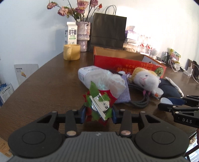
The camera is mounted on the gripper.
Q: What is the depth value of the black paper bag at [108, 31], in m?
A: 0.621 metres
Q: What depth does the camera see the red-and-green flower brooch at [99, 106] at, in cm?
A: 12.5 centimetres
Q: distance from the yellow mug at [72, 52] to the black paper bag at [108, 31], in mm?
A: 360 millimetres
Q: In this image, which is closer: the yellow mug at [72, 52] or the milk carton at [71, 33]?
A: The yellow mug
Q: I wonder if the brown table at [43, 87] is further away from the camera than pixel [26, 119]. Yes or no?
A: Yes
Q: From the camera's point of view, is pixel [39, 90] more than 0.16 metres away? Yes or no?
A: Yes
